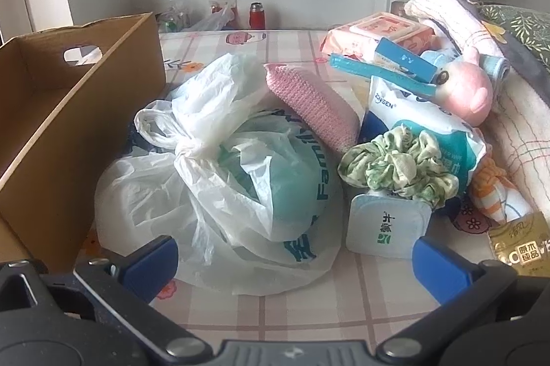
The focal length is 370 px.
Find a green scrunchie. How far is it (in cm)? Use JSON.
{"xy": [399, 163], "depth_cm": 28.1}
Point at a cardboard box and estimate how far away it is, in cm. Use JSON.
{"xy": [5, 156], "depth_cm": 44.4}
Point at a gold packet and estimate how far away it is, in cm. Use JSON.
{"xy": [522, 243], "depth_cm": 28.2}
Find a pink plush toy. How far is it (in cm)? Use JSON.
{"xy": [465, 92], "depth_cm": 36.6}
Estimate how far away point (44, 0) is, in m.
1.413
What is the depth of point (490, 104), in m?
0.363
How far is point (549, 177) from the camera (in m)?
0.313
